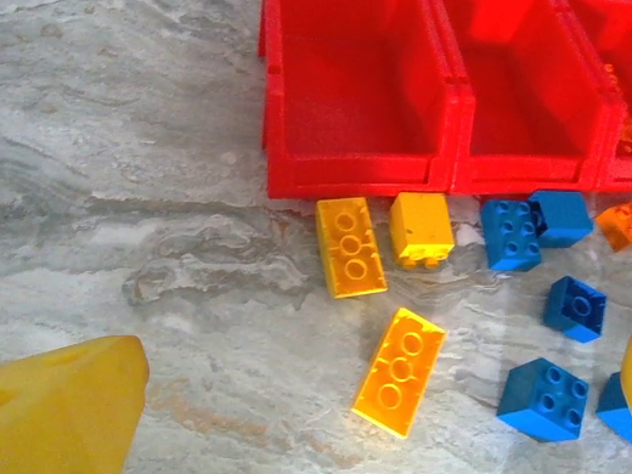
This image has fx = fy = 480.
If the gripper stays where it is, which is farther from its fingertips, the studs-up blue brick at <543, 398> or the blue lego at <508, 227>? the blue lego
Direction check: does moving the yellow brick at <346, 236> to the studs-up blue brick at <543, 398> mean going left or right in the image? right
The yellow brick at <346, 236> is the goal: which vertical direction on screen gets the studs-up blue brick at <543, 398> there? up
